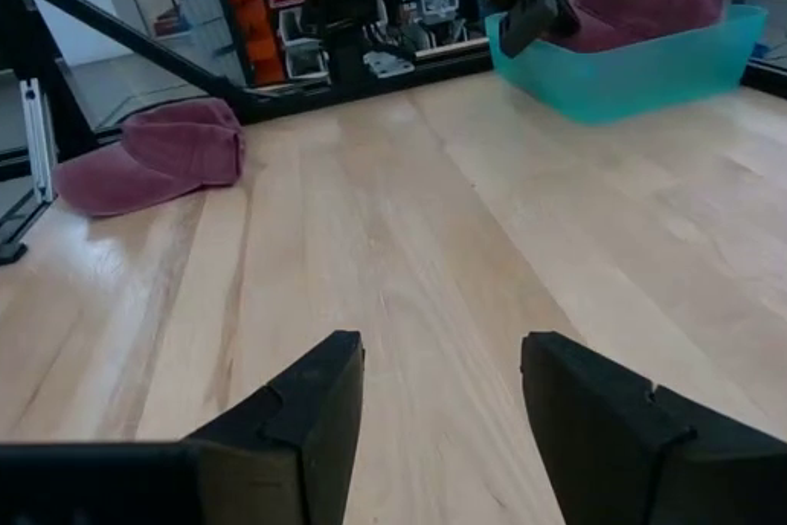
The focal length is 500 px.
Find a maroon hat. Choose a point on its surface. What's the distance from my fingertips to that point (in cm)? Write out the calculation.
Where the fingertips would meet: at (445, 346), depth ≈ 10.9 cm
Maroon hat: at (176, 154), depth ≈ 49.0 cm
Forward = object depth - fingertip depth = 49.0 - 10.9 = 38.1 cm
Right of the fingertips ≈ -22.8 cm
Down from the fingertips ≈ -12.3 cm
Straight-line distance = √(forward² + right² + down²) = √(38.1² + (-22.8)² + (-12.3)²) = 46.1 cm
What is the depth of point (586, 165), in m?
0.409
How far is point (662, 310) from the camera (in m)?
0.265
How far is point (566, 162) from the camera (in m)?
0.420
